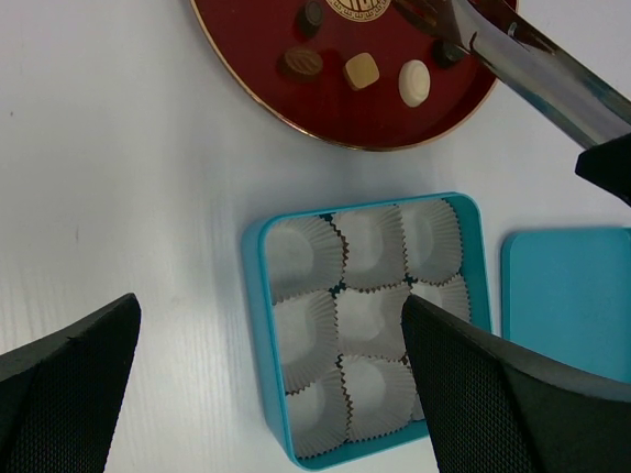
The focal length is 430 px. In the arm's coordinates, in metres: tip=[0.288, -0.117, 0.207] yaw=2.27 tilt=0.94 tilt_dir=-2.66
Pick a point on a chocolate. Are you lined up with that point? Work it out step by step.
Chocolate: pixel (299, 64)
Where the gripper would land if it went straight down: (202, 283)
Error right in the image ≈ 0.071 m
Error up in the image ≈ 0.170 m
Image right, in the arm's axes = (cos(yaw), sin(yaw)) = (cos(2.27), sin(2.27)) = (-0.644, 0.765)
Image up, in the arm's axes = (-sin(yaw), cos(yaw)) = (-0.765, -0.644)
Move = error right × image right + error up × image up = 0.071 × (-0.644, 0.765) + 0.170 × (-0.765, -0.644) = (-0.176, -0.055) m
Goal = tip + move = (0.288, -0.117) + (-0.176, -0.055) = (0.112, -0.172) m
Distance to move = √((-0.176)² + (-0.055)²) = 0.184 m
Lined up (within 0.02 m)? 0.184 ≥ 0.02, so no
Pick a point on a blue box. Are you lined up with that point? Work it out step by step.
Blue box: pixel (473, 270)
Where the gripper would land if it went straight down: (202, 283)
Error right in the image ≈ 0.220 m
Error up in the image ≈ 0.010 m
Image right, in the arm's axes = (cos(yaw), sin(yaw)) = (cos(2.27), sin(2.27)) = (-0.644, 0.765)
Image up, in the arm's axes = (-sin(yaw), cos(yaw)) = (-0.765, -0.644)
Move = error right × image right + error up × image up = 0.220 × (-0.644, 0.765) + 0.010 × (-0.765, -0.644) = (-0.149, 0.162) m
Goal = tip + move = (0.288, -0.117) + (-0.149, 0.162) = (0.139, 0.045) m
Distance to move = √((-0.149)² + 0.162²) = 0.220 m
Lined up (within 0.02 m)? 0.220 ≥ 0.02, so no
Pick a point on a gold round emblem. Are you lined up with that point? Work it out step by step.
Gold round emblem: pixel (358, 3)
Where the gripper would land if it went straight down: (202, 283)
Error right in the image ≈ 0.129 m
Error up in the image ≈ 0.235 m
Image right, in the arm's axes = (cos(yaw), sin(yaw)) = (cos(2.27), sin(2.27)) = (-0.644, 0.765)
Image up, in the arm's axes = (-sin(yaw), cos(yaw)) = (-0.765, -0.644)
Move = error right × image right + error up × image up = 0.129 × (-0.644, 0.765) + 0.235 × (-0.765, -0.644) = (-0.263, -0.053) m
Goal = tip + move = (0.288, -0.117) + (-0.263, -0.053) = (0.025, -0.170) m
Distance to move = √((-0.263)² + (-0.053)²) = 0.268 m
Lined up (within 0.02 m)? 0.268 ≥ 0.02, so no
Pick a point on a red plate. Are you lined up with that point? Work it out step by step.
Red plate: pixel (248, 24)
Where the gripper would land if it went straight down: (202, 283)
Error right in the image ≈ 0.033 m
Error up in the image ≈ 0.201 m
Image right, in the arm's axes = (cos(yaw), sin(yaw)) = (cos(2.27), sin(2.27)) = (-0.644, 0.765)
Image up, in the arm's axes = (-sin(yaw), cos(yaw)) = (-0.765, -0.644)
Move = error right × image right + error up × image up = 0.033 × (-0.644, 0.765) + 0.201 × (-0.765, -0.644) = (-0.175, -0.104) m
Goal = tip + move = (0.288, -0.117) + (-0.175, -0.104) = (0.113, -0.221) m
Distance to move = √((-0.175)² + (-0.104)²) = 0.204 m
Lined up (within 0.02 m)? 0.204 ≥ 0.02, so no
